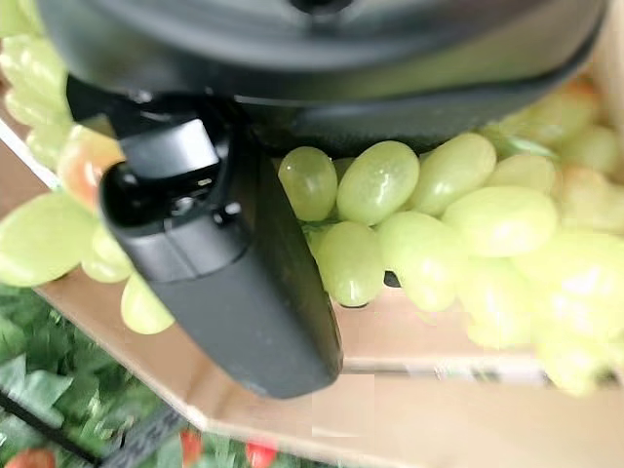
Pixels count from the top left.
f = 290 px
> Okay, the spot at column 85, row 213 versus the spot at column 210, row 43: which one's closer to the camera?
The spot at column 210, row 43
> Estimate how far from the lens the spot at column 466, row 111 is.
6 cm
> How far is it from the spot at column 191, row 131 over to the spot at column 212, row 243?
2 cm
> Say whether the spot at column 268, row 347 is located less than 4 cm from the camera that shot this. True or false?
False
